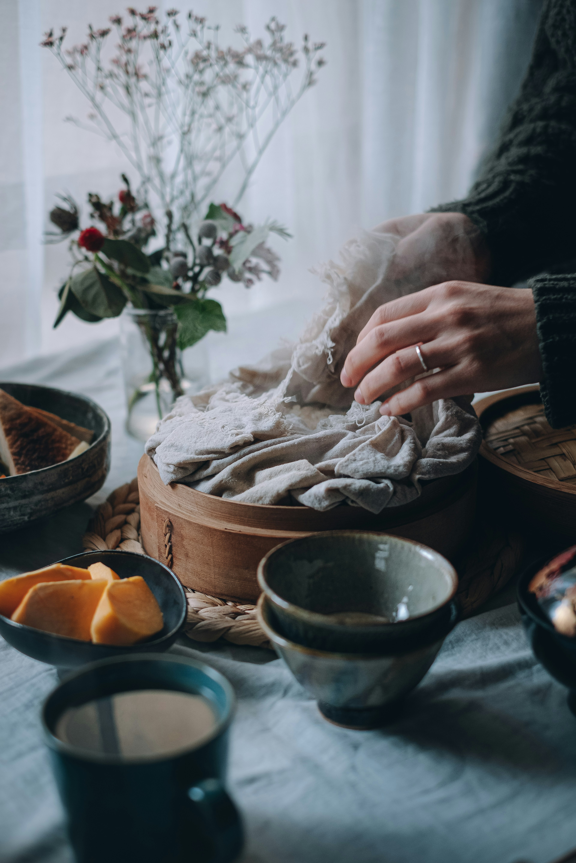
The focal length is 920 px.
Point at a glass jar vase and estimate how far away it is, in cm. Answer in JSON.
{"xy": [156, 367], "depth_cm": 84.2}
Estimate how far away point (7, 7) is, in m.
0.98
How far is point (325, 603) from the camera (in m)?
0.55
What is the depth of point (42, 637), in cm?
52.7
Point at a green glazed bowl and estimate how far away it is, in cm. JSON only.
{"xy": [355, 673], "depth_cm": 48.9}
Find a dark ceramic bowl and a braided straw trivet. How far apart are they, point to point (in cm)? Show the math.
Dark ceramic bowl: pixel (357, 589), depth ≈ 55.6 cm
Braided straw trivet: pixel (241, 620), depth ≈ 59.9 cm
Offset in the image plane ≈ 7.7 cm
Depth offset = 59.9 − 55.6 = 4.3 cm
Total distance = √(offset in the image plane² + depth offset²) = √(7.7² + 4.3²) = 8.8 cm
